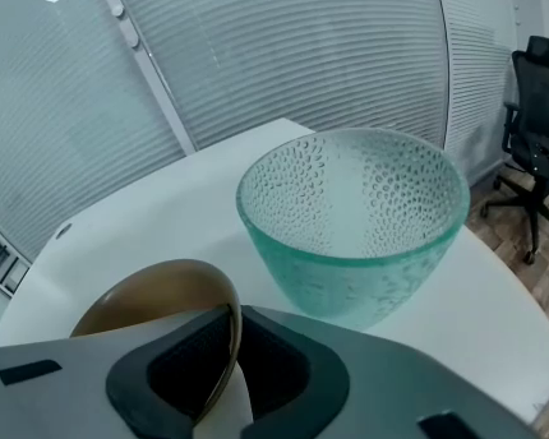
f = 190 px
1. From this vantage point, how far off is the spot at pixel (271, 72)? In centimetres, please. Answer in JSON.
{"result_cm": 44.4}
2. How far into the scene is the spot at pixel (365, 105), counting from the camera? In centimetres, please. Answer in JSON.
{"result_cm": 57.1}
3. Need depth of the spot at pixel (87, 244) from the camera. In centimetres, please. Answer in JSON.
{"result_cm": 26.6}
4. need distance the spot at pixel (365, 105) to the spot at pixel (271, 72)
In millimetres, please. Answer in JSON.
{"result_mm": 335}
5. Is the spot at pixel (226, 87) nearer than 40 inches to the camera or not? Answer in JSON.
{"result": true}
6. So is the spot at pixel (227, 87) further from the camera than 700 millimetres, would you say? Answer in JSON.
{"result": false}
